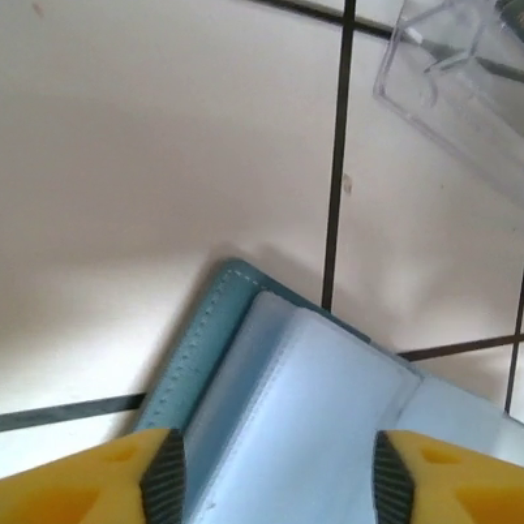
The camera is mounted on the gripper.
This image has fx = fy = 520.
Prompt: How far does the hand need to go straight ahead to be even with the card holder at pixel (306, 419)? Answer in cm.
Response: Roughly 3.4 centimetres.

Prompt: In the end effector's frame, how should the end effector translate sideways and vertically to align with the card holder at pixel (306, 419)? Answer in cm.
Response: 0.8 centimetres right, then 2.4 centimetres down.

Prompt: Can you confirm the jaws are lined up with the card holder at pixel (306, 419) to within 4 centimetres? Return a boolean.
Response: True

